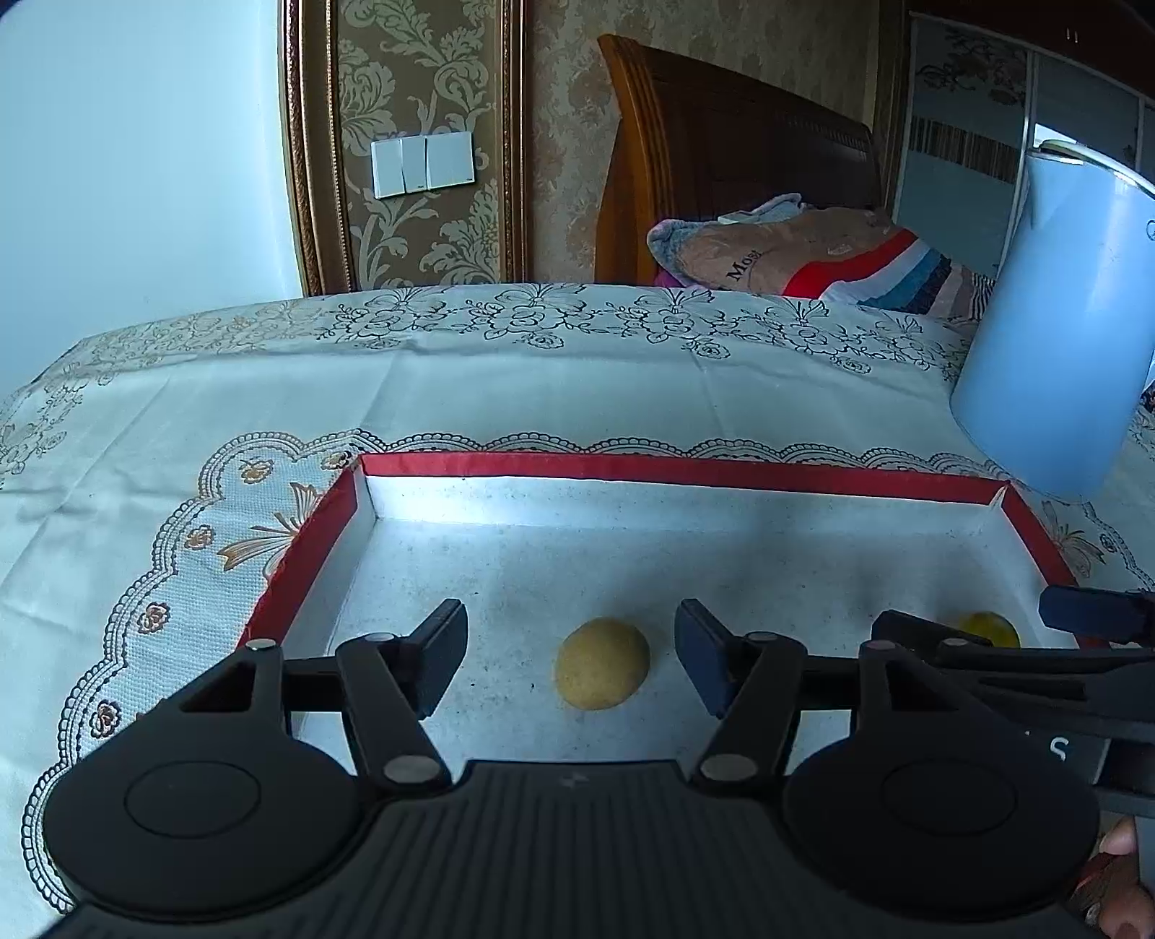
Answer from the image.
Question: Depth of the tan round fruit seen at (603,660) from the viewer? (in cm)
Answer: 15.6

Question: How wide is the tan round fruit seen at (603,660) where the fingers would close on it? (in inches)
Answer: 1.3

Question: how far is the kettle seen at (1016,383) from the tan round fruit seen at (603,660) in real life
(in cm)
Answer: 32.5

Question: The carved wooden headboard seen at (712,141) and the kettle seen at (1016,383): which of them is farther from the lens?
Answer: carved wooden headboard

